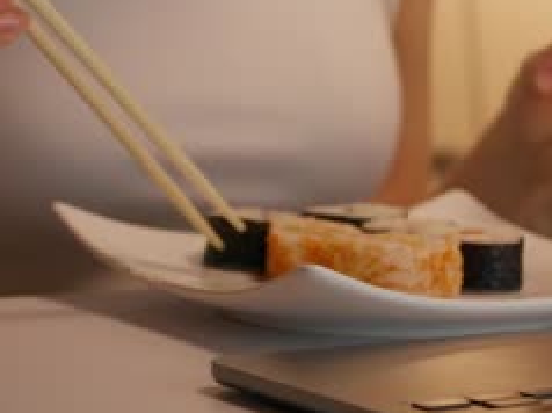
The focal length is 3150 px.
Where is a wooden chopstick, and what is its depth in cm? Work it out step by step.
Position in the image: (124, 135)
Endpoints: (31, 22), (221, 249)
Size in the image = √((221 − 31)² + (249 − 22)²) = 296 px
Physical size ≈ 14.0 cm
Distance = focal length × physical size ÷ size in the image = 3150 × 14.0 ÷ 296 = 149.0 cm
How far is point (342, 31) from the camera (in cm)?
193.6
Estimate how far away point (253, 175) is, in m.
1.898
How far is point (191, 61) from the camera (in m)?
1.864
